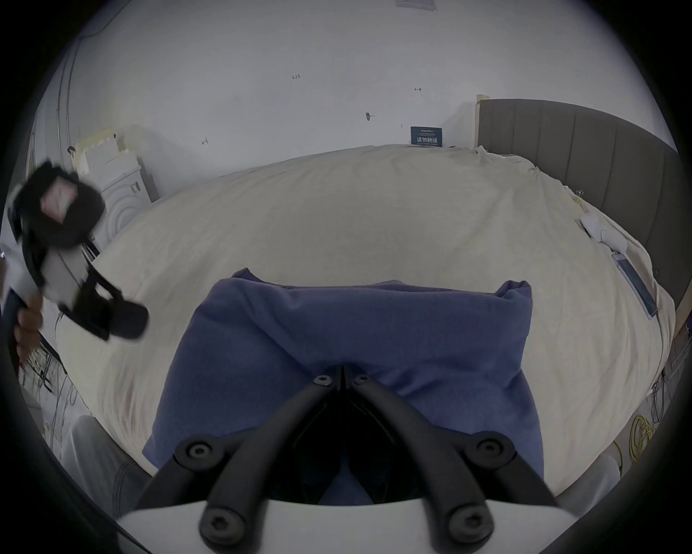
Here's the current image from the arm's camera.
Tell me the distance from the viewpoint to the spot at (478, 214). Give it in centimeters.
25.7 cm.
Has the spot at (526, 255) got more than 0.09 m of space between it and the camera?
Yes.
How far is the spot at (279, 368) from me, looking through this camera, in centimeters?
12.1 cm.
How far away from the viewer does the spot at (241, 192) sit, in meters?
0.478 m.
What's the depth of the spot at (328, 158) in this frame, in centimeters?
70.9 cm.
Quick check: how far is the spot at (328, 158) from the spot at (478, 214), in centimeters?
64.1 cm.
